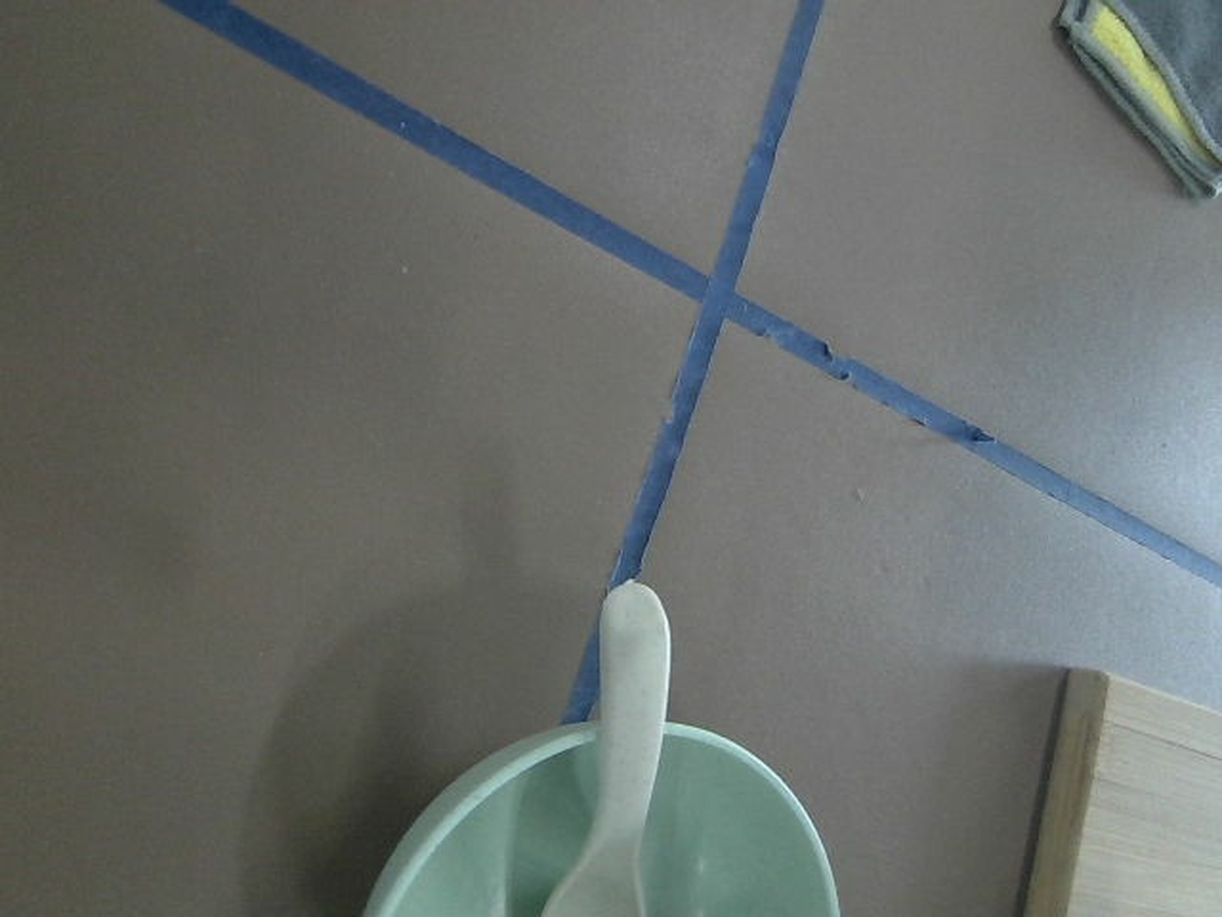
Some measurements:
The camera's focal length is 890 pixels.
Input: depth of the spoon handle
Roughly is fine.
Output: 24 cm
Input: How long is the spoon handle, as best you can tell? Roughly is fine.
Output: 7 cm
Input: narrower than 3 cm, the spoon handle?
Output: yes
